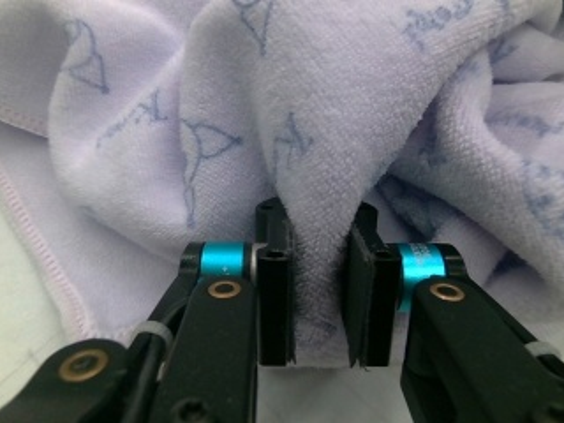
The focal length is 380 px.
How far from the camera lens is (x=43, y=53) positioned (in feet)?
0.393

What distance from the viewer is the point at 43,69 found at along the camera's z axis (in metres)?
0.124

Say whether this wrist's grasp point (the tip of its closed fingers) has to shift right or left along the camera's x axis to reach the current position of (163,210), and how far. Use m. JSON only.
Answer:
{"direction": "left", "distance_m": 0.039}

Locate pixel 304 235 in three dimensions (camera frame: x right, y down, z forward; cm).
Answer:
(0.5, 0.6, 8.9)

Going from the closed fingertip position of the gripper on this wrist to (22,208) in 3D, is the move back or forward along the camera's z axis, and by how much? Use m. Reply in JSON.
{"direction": "forward", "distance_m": 0.024}

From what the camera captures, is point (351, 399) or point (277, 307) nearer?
point (277, 307)

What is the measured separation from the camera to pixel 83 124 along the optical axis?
11.7 centimetres

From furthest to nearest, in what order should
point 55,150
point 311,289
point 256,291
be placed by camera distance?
point 55,150
point 311,289
point 256,291

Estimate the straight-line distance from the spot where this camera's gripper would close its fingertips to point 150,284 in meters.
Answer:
0.053

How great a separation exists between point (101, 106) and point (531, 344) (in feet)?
0.406

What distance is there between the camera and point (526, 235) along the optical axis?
84 millimetres

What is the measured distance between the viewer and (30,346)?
116 millimetres

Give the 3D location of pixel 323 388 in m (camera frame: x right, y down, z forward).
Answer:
(0.012, 0.052, 0.111)

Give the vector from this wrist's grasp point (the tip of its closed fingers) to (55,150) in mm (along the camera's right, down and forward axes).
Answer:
(-78, -26, 3)

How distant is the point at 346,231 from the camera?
0.292ft

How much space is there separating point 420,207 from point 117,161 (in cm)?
8.7

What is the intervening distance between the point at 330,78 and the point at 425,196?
5.0 cm

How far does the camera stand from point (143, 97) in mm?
112

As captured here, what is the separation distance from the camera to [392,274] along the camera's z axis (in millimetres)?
77

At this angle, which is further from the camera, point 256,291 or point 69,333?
point 69,333

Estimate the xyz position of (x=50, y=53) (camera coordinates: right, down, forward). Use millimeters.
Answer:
(-74, -50, 120)

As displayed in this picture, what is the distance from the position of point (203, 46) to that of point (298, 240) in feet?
0.167

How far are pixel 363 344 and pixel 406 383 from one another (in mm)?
11

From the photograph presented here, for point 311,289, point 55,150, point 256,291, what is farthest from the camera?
point 55,150

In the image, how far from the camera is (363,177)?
3.38 inches

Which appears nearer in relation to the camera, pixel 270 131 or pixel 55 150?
pixel 270 131

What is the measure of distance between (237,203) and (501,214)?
63mm
